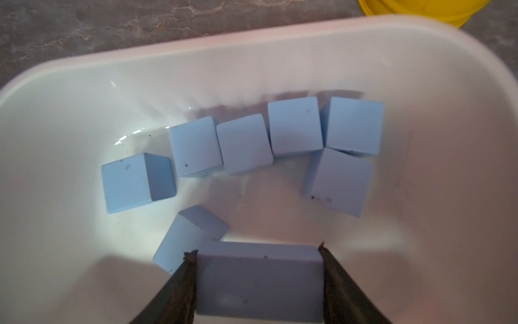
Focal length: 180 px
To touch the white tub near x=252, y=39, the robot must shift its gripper 0.002 m left, 0.096 m up and 0.029 m forward.
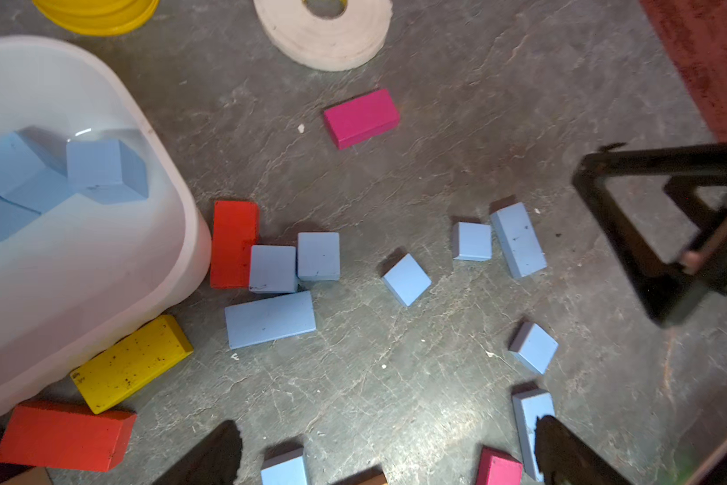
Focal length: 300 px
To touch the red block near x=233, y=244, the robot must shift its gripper 0.114 m left, 0.000 m up and 0.139 m forward.
